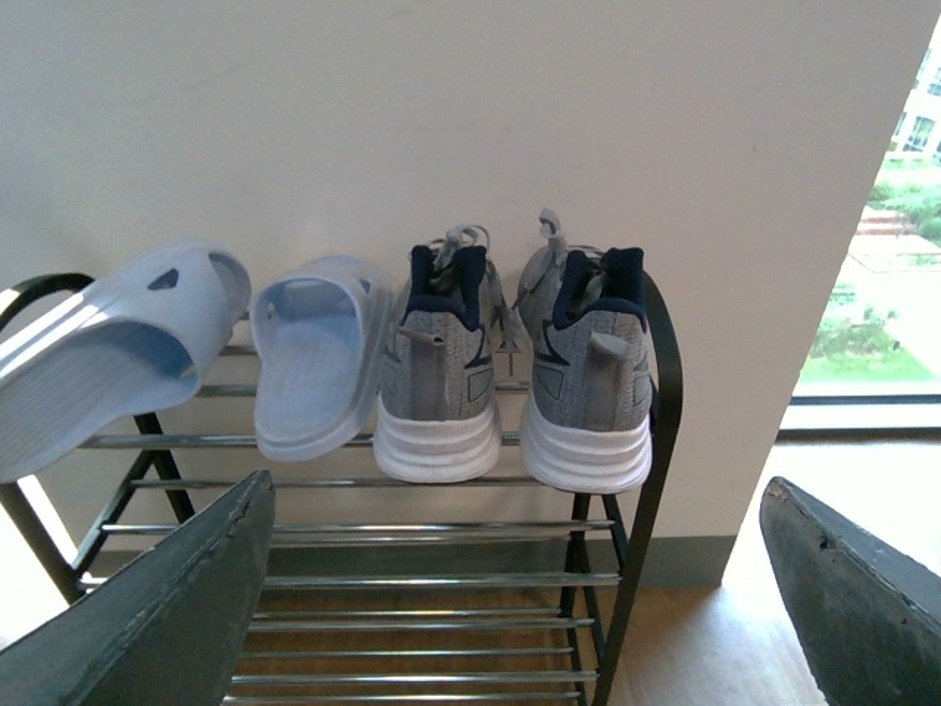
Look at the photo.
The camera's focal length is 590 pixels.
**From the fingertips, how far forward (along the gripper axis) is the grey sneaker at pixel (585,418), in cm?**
Approximately 18 cm.

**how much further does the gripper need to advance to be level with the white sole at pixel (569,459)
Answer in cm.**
Roughly 18 cm.

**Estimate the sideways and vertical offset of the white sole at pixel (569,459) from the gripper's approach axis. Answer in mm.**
Go 47 mm right and 142 mm down.

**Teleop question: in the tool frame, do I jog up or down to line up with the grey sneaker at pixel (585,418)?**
The gripper should go down.

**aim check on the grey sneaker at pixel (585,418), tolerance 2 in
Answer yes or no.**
No

